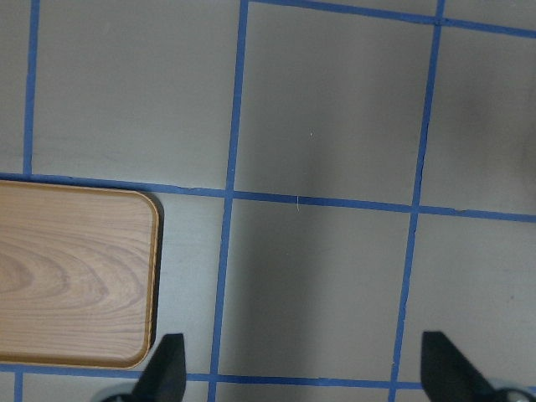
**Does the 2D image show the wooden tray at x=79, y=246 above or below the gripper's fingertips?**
above

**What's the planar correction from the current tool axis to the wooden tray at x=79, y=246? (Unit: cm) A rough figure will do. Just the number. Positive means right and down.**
[-25, 3]

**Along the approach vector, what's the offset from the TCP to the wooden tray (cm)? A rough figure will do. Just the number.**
31

